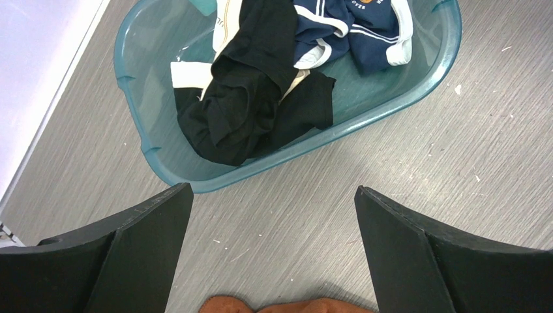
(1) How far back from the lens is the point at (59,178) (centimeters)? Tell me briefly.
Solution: The point at (59,178) sits 48.2 cm from the camera.
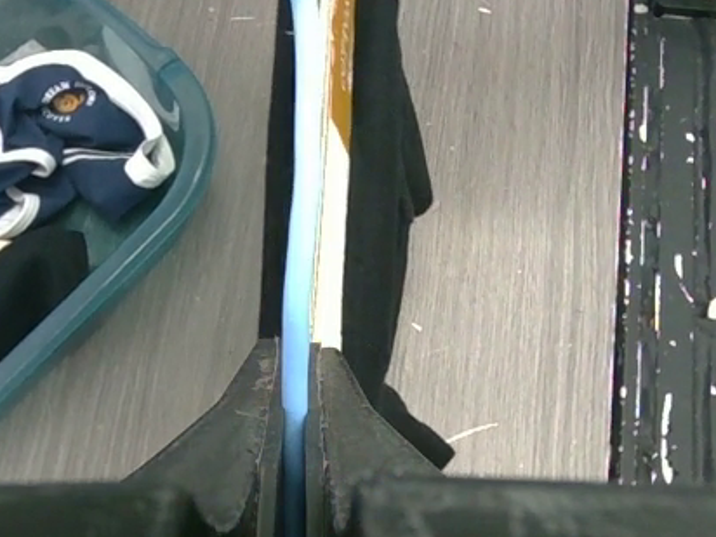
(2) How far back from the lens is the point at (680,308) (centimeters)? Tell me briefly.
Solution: The point at (680,308) sits 45.7 cm from the camera.
